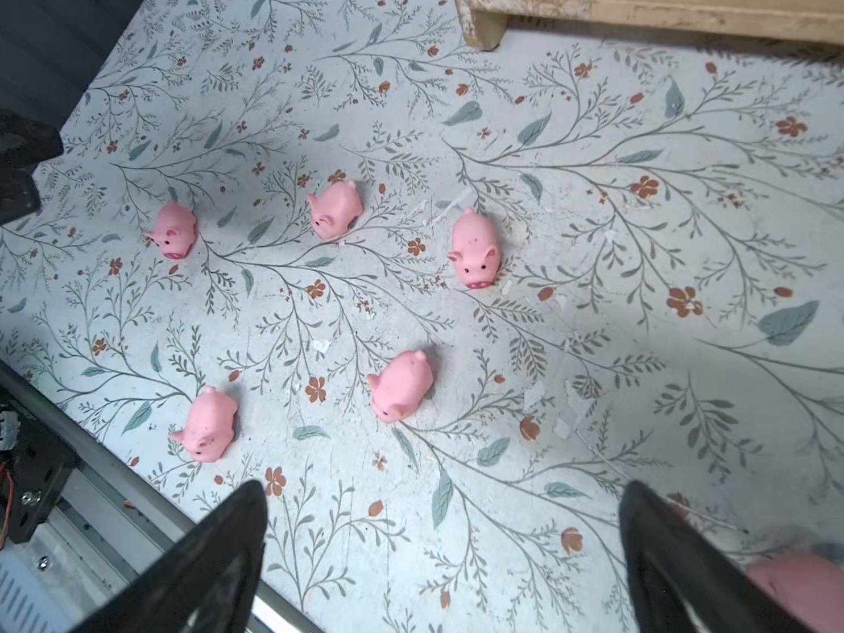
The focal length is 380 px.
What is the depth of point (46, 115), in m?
0.54
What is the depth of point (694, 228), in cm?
23.8
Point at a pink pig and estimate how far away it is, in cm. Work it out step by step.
Pixel: (207, 435)
Edges: (190, 412), (230, 442)
Span in pixels = √((230 − 190)² + (442 − 412)²) = 50 px
Real span ≈ 3.4 cm
Distance from the camera = focal length × real span ÷ span in pixels = 380 × 3.4 ÷ 50 = 25.8 cm
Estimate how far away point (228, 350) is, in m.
0.32
